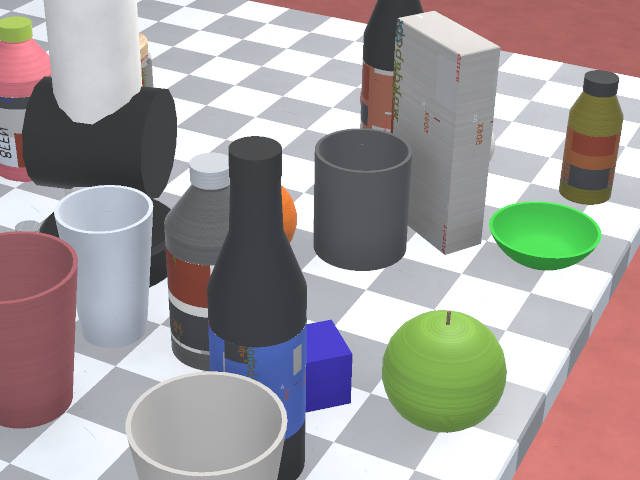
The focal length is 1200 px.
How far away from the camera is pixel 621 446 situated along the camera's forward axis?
174.7 cm

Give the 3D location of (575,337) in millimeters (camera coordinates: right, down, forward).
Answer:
(195, 74, 918)

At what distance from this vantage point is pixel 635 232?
1055mm

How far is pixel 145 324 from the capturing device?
908 millimetres

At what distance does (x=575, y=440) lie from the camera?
1.757 m

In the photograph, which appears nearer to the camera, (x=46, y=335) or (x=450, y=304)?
(x=46, y=335)

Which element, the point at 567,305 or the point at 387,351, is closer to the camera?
the point at 387,351

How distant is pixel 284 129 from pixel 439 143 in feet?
0.904

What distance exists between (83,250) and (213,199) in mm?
102

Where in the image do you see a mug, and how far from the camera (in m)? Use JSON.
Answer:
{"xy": [361, 199], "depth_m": 0.957}

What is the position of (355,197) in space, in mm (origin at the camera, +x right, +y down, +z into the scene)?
(28, -34, 957)

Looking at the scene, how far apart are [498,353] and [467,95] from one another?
0.787ft

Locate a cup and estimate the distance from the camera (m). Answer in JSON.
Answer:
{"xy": [109, 260], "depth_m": 0.848}

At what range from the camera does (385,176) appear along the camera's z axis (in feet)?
3.119

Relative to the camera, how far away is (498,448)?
807 millimetres

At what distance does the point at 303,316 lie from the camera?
720 mm

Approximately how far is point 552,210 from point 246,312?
426 millimetres

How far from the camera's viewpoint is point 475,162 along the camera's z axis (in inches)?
38.67

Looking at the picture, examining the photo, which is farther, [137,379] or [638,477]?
[638,477]
